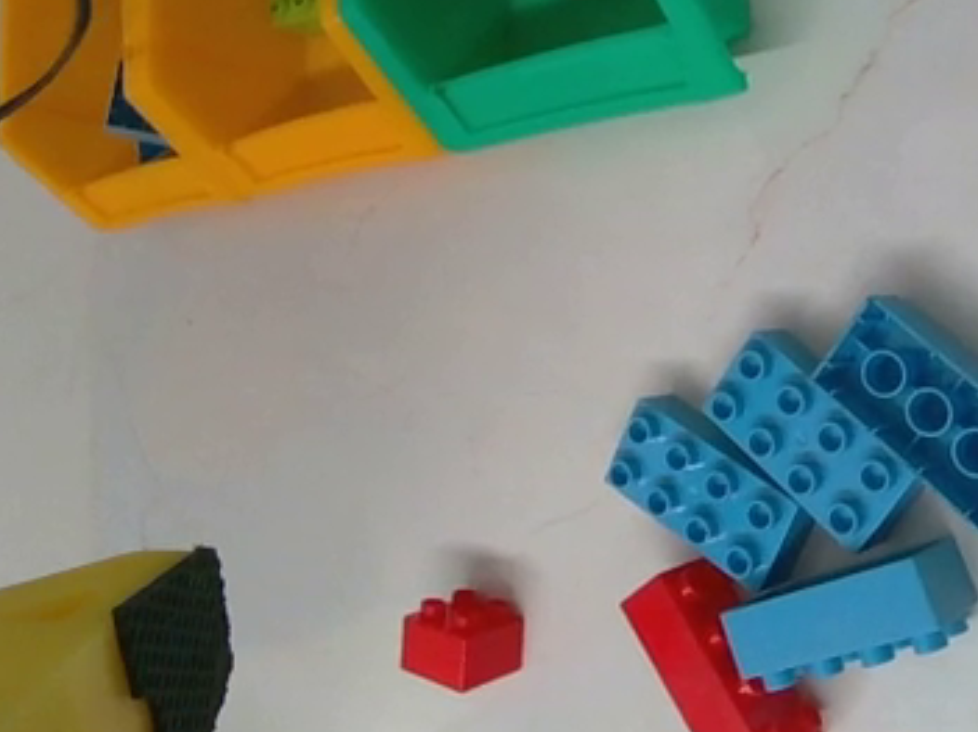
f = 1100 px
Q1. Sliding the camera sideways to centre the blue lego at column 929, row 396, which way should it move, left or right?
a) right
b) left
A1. a) right

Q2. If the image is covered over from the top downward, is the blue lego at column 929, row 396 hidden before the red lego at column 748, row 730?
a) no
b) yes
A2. b) yes

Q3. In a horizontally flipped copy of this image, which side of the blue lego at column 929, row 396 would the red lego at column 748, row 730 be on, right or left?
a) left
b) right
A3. b) right

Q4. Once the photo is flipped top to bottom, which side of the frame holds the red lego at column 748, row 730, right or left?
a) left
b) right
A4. b) right

